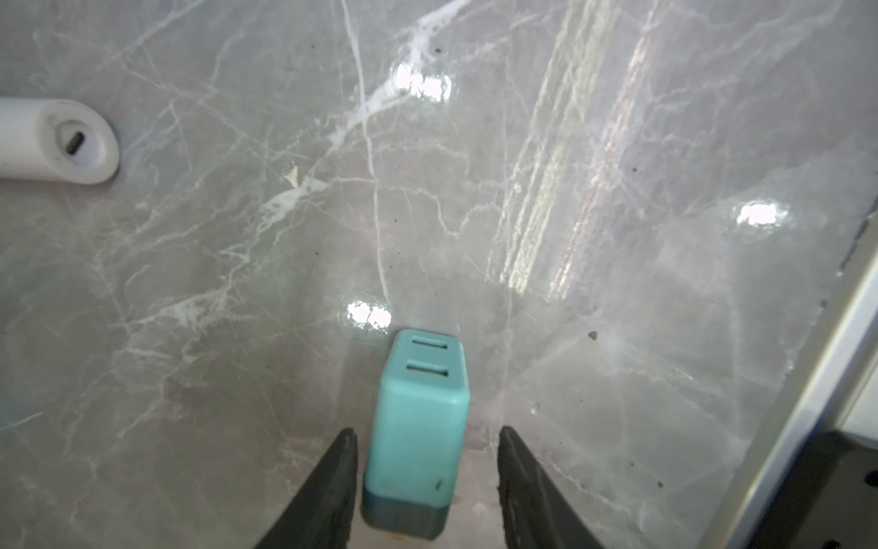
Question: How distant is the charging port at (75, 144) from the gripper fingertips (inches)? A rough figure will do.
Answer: 6 inches

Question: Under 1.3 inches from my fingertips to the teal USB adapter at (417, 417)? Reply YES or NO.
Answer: YES

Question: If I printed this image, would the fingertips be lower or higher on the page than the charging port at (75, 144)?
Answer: lower

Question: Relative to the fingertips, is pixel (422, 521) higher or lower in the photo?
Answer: lower

